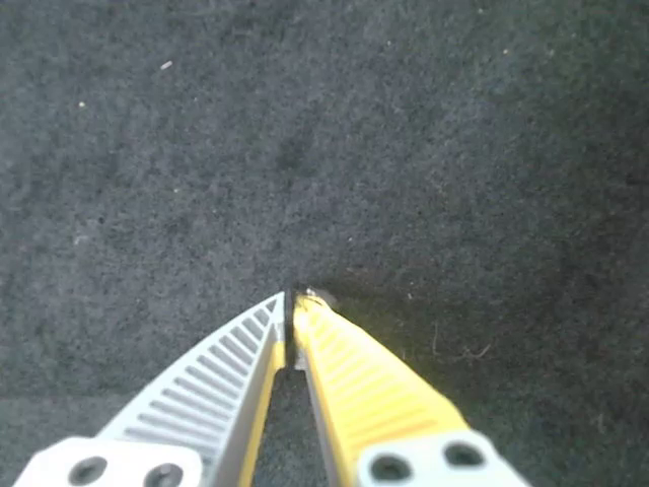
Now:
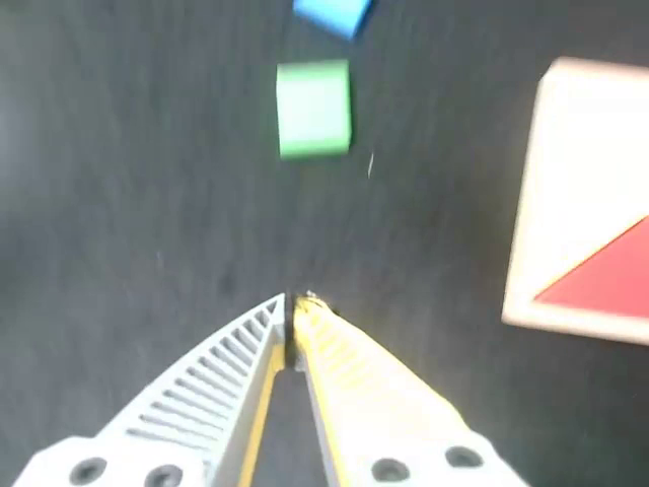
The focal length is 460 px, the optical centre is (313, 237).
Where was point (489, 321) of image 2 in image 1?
out of view
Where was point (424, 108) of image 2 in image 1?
out of view
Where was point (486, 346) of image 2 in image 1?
out of view
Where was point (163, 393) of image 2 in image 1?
on the gripper
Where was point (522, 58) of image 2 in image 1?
out of view
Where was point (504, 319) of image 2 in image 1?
out of view
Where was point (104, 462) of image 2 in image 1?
on the gripper
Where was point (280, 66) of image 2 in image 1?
out of view
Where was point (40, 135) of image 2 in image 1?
out of view
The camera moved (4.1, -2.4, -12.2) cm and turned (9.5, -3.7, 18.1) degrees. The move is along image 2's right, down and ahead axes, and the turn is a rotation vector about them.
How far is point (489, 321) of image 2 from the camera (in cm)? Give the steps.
Same point in image 1: out of view, so can't triangulate
Depth by eye ≈ 23.7 cm
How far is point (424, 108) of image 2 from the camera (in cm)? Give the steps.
Same point in image 1: out of view, so can't triangulate
Depth by eye ≈ 23.8 cm
